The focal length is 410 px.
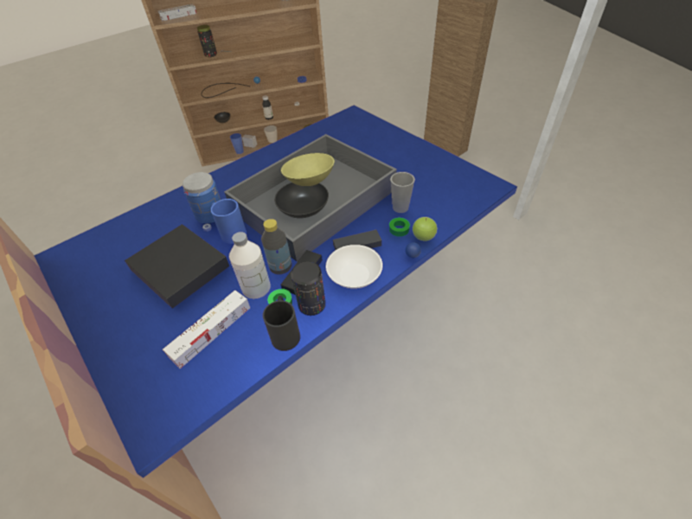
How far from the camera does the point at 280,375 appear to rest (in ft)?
5.148

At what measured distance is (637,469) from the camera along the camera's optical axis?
129.5 cm

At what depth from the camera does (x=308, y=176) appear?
1221mm

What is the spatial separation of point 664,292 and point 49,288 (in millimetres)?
2249

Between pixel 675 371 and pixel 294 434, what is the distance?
1422mm

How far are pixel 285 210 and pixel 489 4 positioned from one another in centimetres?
153.6

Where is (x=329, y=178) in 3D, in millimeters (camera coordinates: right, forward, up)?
(-54, 1288, 257)

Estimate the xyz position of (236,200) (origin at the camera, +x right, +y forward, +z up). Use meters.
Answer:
(-0.303, 1.120, 0.164)

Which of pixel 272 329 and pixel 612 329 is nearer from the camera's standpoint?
pixel 272 329

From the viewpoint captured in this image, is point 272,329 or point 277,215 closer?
point 272,329

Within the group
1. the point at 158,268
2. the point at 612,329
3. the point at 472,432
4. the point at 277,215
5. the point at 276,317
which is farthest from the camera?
the point at 612,329

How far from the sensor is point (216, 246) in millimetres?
1109

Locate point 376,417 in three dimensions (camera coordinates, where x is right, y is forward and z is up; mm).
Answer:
(109, 1444, -563)

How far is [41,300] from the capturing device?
2.892 feet

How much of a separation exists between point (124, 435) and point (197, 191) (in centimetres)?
60.6

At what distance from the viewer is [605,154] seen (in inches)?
96.35

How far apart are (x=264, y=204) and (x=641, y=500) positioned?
4.785 ft

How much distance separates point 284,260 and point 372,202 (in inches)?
13.23

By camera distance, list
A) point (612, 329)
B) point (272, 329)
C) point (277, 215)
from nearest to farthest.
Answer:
point (272, 329) < point (277, 215) < point (612, 329)

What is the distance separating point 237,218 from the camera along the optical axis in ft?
3.509

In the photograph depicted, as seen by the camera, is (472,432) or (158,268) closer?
(158,268)

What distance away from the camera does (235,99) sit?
250.8cm

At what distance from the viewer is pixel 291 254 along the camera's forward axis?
1.056m
